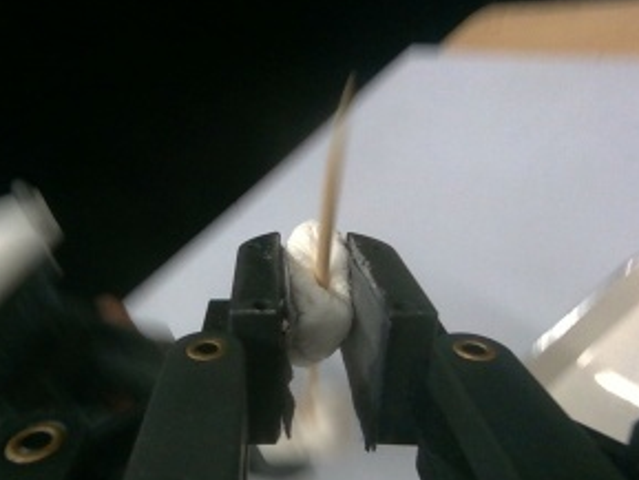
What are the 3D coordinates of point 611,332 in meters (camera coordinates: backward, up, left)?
(-0.226, -0.041, -0.127)

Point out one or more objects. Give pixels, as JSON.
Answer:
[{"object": "skewer", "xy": [337, 160]}]

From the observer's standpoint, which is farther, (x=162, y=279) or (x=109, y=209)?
(x=109, y=209)

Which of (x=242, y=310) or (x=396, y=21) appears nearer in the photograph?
(x=242, y=310)

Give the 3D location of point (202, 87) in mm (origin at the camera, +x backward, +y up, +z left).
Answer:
(-893, 289, 223)

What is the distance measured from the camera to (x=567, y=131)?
0.33 meters

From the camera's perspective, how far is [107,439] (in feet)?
0.19

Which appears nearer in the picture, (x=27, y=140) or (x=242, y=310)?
(x=242, y=310)

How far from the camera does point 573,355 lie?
0.22m

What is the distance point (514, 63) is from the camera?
1.337ft

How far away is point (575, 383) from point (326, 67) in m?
0.92

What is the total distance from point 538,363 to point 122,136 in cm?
80.8

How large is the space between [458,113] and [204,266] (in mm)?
249

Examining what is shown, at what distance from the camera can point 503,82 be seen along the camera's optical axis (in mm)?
397

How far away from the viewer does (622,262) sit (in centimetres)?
25.0

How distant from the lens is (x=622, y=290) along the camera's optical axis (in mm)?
225

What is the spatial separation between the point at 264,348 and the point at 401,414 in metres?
0.03

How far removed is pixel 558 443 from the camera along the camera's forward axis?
0.06 m
